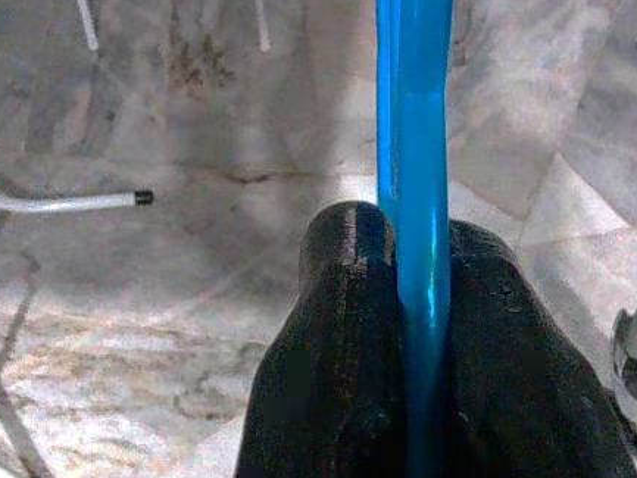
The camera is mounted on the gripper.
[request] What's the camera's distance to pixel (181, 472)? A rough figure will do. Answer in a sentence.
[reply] Its depth is about 808 mm.
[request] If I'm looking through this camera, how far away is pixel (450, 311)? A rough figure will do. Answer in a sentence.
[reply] It's about 66 mm away.
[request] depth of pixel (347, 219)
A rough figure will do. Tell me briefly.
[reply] About 80 mm.
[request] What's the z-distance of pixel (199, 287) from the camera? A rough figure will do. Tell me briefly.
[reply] Estimated at 922 mm.
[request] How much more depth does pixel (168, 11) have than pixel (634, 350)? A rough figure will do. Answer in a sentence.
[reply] Pixel (168, 11) is 809 mm farther back.
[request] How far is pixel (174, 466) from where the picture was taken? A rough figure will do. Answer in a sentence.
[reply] The camera is 814 mm from pixel (174, 466).
